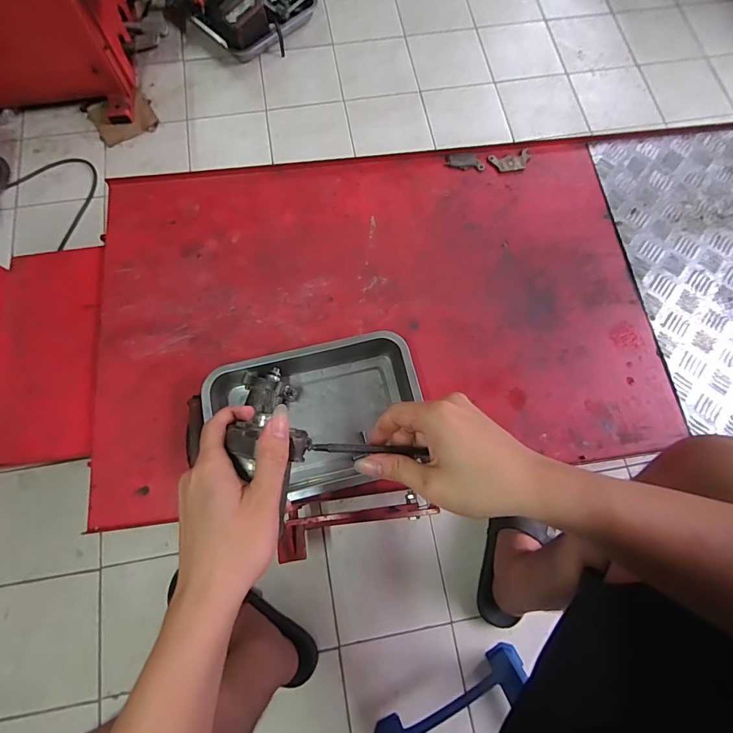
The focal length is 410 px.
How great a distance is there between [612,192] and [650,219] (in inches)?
3.32

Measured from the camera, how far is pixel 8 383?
62.8cm

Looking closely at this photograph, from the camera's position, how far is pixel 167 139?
0.994 metres

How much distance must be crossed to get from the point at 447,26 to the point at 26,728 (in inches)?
69.13

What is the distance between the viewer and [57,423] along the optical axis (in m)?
0.621

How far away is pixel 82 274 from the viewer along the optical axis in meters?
0.693

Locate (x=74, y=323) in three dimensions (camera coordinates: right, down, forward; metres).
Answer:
(-0.469, -0.069, 0.662)

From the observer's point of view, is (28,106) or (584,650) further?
(28,106)

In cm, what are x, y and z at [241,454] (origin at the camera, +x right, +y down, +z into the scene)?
(-9.2, 6.5, 30.4)

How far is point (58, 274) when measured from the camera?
2.274 ft

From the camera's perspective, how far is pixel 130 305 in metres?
0.678

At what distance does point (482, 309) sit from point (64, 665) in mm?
936

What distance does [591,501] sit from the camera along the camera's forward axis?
0.923 feet

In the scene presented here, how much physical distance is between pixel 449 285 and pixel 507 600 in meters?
0.535

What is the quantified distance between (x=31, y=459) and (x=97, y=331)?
21.2cm

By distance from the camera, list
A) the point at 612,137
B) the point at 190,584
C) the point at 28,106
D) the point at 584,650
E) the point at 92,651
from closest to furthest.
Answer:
the point at 190,584 < the point at 584,650 < the point at 92,651 < the point at 612,137 < the point at 28,106

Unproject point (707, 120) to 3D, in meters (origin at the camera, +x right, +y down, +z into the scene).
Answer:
(0.844, -0.609, 1.022)

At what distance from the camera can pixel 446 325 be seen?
2.271ft

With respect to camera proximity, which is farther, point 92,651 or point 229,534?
point 92,651

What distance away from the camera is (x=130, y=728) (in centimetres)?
23.7

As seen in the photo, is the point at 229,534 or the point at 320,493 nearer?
the point at 229,534

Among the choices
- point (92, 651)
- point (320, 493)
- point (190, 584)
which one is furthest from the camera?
point (92, 651)

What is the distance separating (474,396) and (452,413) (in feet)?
1.184
